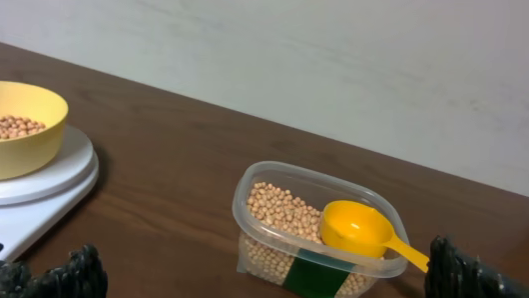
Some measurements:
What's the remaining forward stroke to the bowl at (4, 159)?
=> Around 15.4 cm forward.
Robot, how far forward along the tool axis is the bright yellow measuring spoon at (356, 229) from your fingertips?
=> Looks like 17.4 cm.
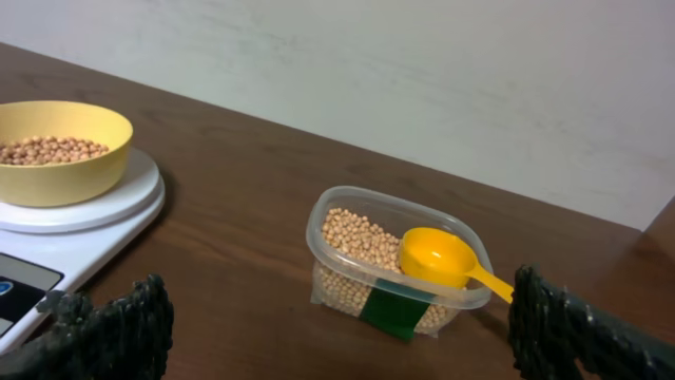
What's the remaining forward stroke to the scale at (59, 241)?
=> Around 15.3 cm forward.
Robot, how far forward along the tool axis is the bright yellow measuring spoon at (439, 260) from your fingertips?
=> Looks like 17.3 cm.
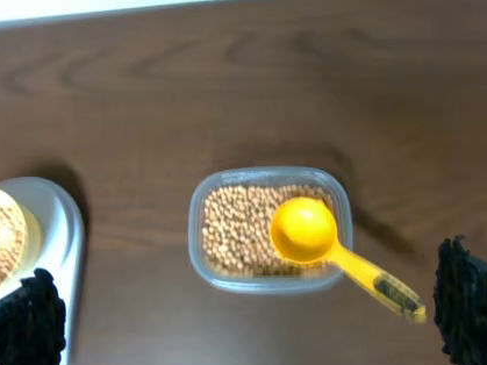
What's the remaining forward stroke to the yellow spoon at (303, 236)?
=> Around 23.3 cm forward.
